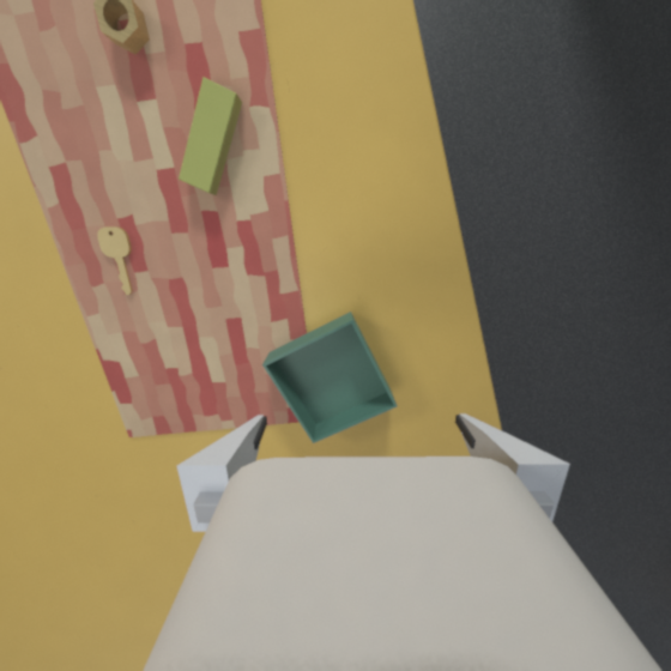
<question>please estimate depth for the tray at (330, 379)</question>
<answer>0.291 m</answer>
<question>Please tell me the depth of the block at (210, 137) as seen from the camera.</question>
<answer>0.216 m</answer>
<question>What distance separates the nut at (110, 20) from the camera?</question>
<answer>0.202 m</answer>
